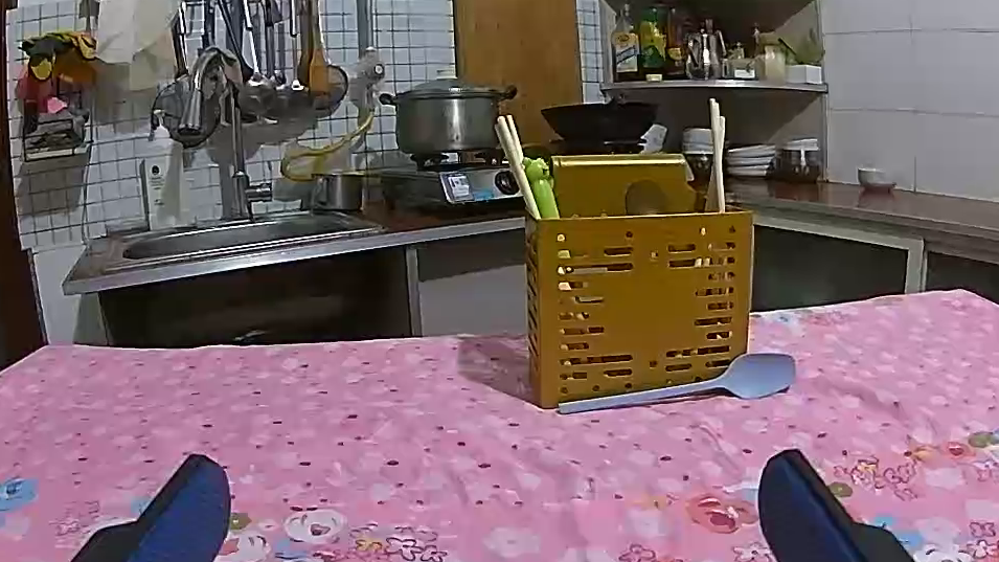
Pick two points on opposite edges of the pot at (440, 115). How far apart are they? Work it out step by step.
True size ≈ 16.7 cm
Edges: (446, 77), (453, 150)
Size in pixels = √((453 − 446)² + (150 − 77)²) = 73 px
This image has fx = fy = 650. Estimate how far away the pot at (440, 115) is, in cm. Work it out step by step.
Distance from the camera = focal length × true size / size in pixels = 650 × 16.7 / 73 = 148.7 cm
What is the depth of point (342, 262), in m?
1.209
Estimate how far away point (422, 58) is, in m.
1.734
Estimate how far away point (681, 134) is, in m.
2.158
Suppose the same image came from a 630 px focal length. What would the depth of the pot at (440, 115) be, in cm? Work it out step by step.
Distance from the camera = focal length × true size / size in pixels = 630 × 16.7 / 73 = 144.1 cm
